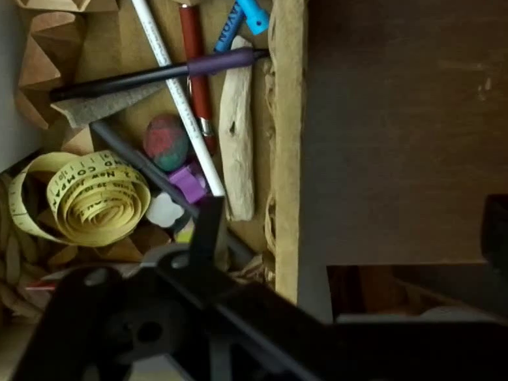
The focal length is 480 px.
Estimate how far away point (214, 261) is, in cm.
12.4
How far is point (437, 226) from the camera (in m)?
0.331
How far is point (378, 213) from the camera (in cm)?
32.9
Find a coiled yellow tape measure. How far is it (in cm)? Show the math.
Location: (96, 189)
Opposite edges: (78, 156), (80, 245)
Apparent size = sqrt((80 - 78)**2 + (245 - 156)**2) = 89 px
True size ~ 5.5 cm
Depth = focal length * true size / apparent size = 480 * 5.5 / 89 = 29.7 cm
